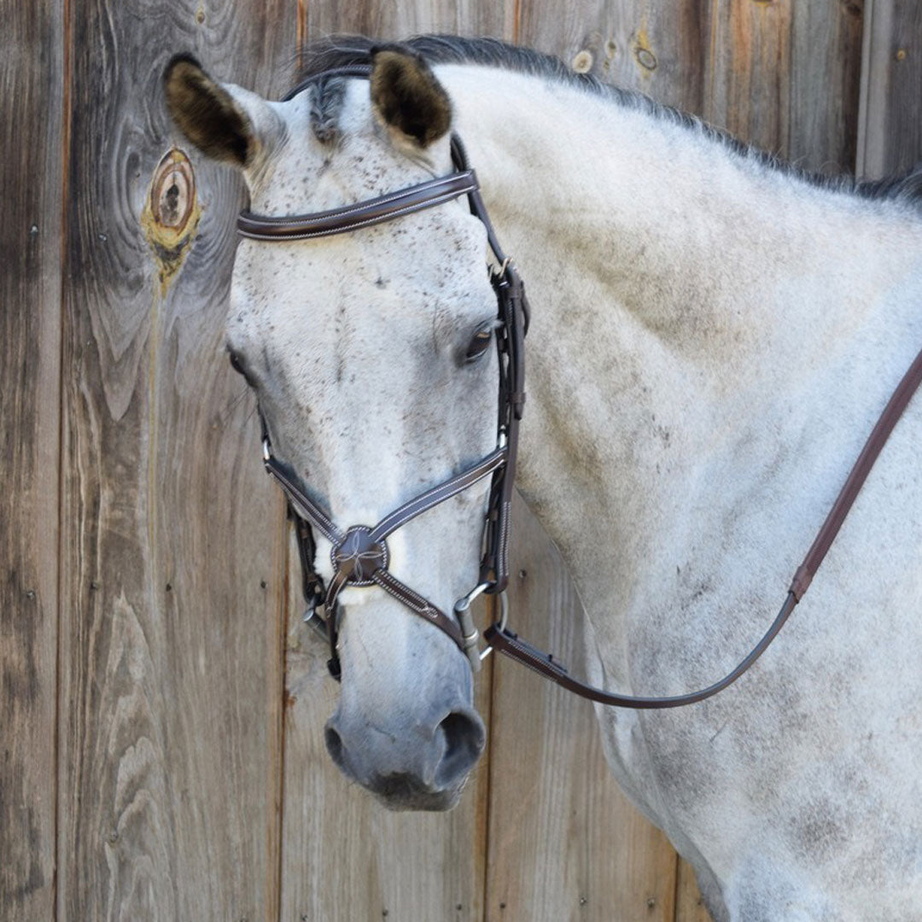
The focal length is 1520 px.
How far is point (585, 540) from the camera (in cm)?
148.8
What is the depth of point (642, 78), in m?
1.769
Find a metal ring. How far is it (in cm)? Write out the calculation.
Location: (499, 622)
Endpoints: (482, 661), (505, 590)
Size in pixels = √((505 - 482)² + (661 - 590)²) = 75 px
Real size ≈ 6.9 cm
Depth = focal length × real size / size in pixels = 1520 × 6.9 / 75 = 139.8 cm
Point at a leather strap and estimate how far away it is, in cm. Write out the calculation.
Location: (357, 210)
Endpoints: (242, 236), (476, 186)
Size in pixels = √((476 - 242)² + (236 - 186)²) = 239 px
Real size ≈ 19.7 cm
Depth = focal length × real size / size in pixels = 1520 × 19.7 / 239 = 125.3 cm
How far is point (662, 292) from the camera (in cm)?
140.6
